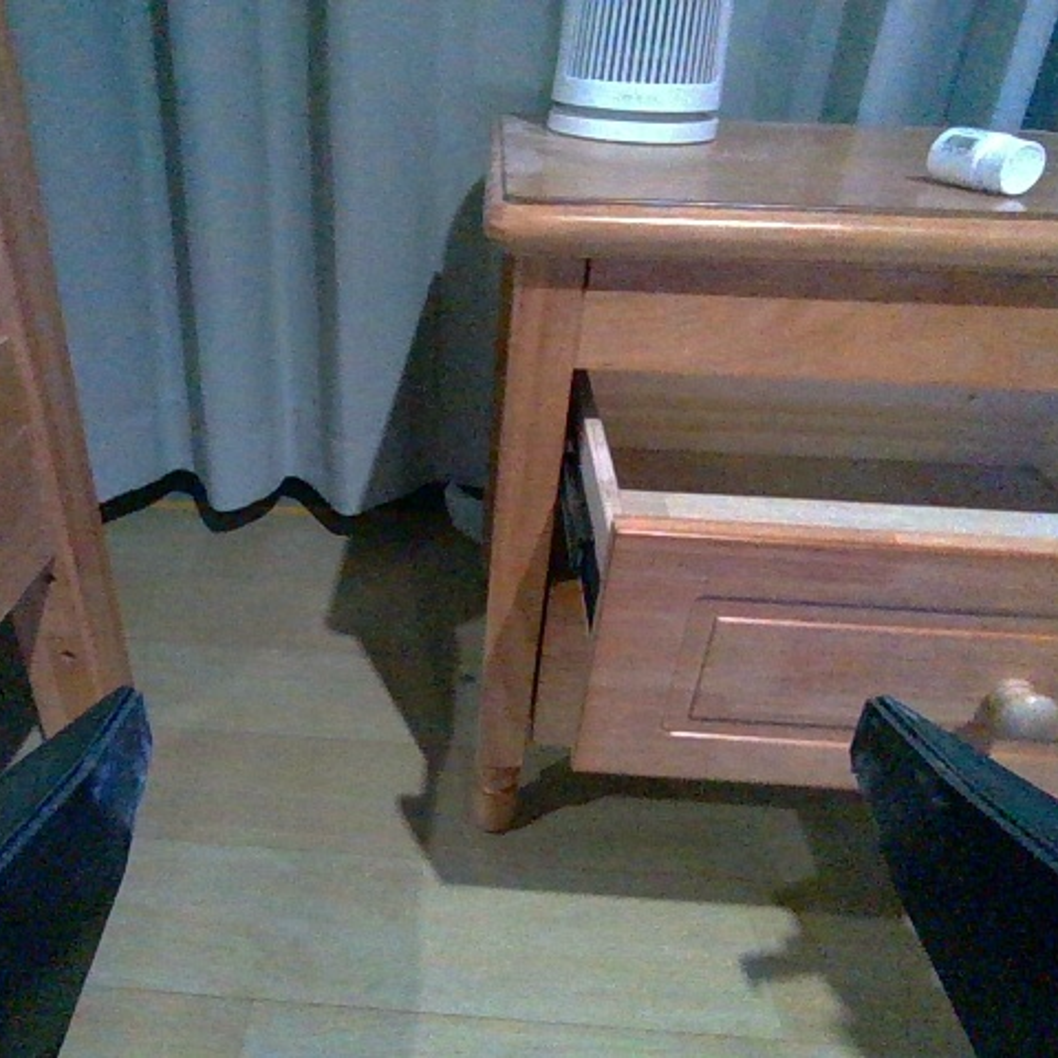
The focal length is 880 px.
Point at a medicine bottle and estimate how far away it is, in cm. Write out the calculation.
Location: (988, 159)
Edges: (928, 151), (1043, 170)
Span in the image = √((1043 − 928)² + (170 − 151)²) = 117 px
Physical span ≈ 6.1 cm
Depth = focal length × physical span ÷ span in the image = 880 × 6.1 ÷ 117 = 45.9 cm
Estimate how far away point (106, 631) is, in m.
0.62
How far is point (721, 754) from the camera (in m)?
0.42
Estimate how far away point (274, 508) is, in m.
1.13
